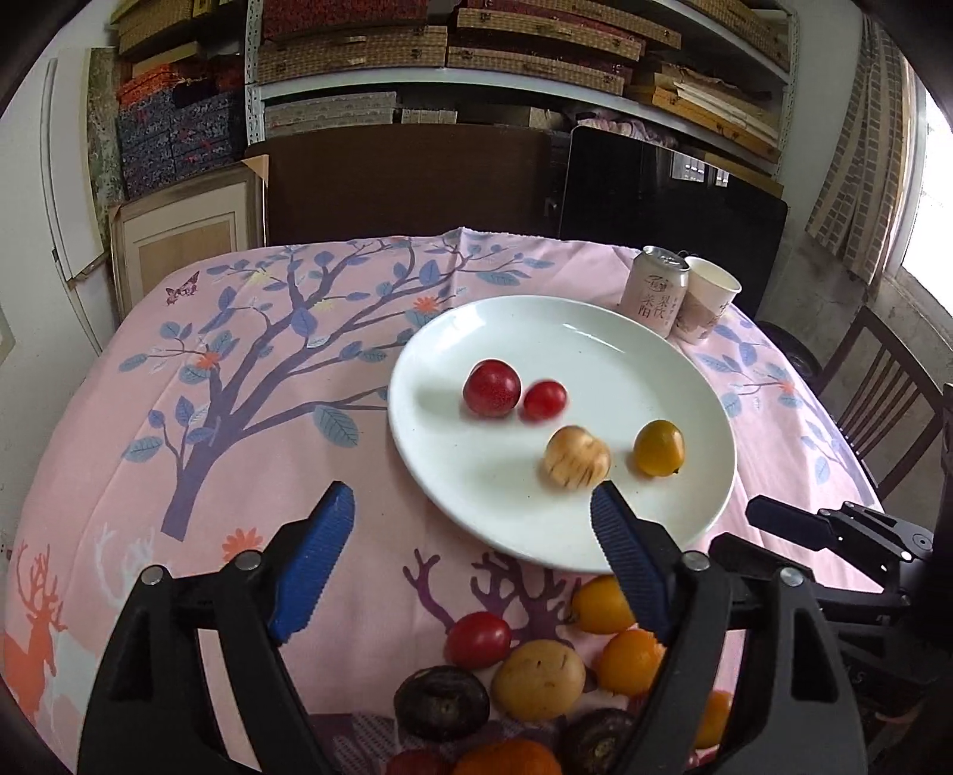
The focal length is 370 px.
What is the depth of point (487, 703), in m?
0.120
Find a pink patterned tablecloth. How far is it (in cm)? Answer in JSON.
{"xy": [179, 448], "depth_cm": 21.2}
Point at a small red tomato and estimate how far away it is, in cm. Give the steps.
Pixel: (544, 400)
Edge pixels: (523, 402), (567, 397)
Apparent size = √((567 - 523)² + (402 - 397)²) = 44 px
Actual size ≈ 3.2 cm
Distance from the camera = focal length × actual size / apparent size = 370 × 3.2 / 44 = 26.9 cm
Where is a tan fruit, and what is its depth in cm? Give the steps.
Pixel: (575, 458)
Edge pixels: (567, 490), (586, 430)
Apparent size = √((586 - 567)² + (490 - 430)²) = 63 px
Actual size ≈ 3.9 cm
Distance from the camera = focal length × actual size / apparent size = 370 × 3.9 / 63 = 22.9 cm
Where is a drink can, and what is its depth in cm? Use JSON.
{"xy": [654, 291], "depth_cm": 32.1}
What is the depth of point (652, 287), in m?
0.321
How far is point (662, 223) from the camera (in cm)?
93.7
